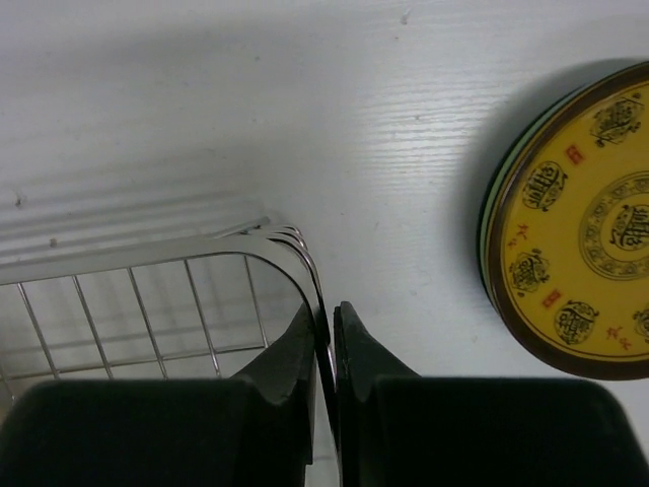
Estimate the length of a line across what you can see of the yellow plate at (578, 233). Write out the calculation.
Real size ≈ 13.3 cm
Edge pixels: (563, 98), (563, 370)
Size in pixels = 370 - 98 = 272 px
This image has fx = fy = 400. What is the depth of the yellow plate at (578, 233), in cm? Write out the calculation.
Depth = focal length * real size / size in pixels = 400 * 13.3 / 272 = 19.6 cm
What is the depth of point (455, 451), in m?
0.030
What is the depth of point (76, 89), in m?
0.193
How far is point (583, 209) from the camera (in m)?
0.186
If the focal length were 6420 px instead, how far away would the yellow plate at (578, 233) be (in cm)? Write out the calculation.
Depth = focal length * real size / size in pixels = 6420 * 13.3 / 272 = 313.9 cm
